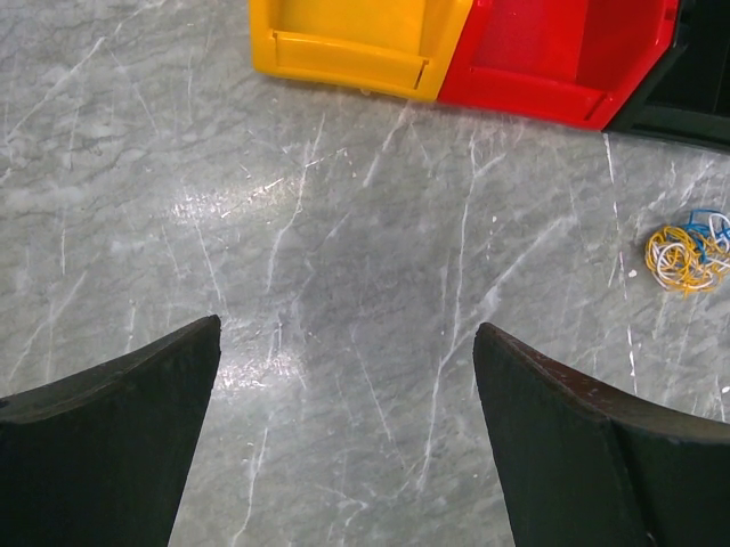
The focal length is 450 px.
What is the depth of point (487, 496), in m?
0.369
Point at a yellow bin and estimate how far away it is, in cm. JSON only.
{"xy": [331, 42], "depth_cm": 26.4}
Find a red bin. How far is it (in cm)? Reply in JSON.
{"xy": [564, 62], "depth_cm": 32.7}
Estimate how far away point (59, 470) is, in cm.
7.2
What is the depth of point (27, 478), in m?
0.065
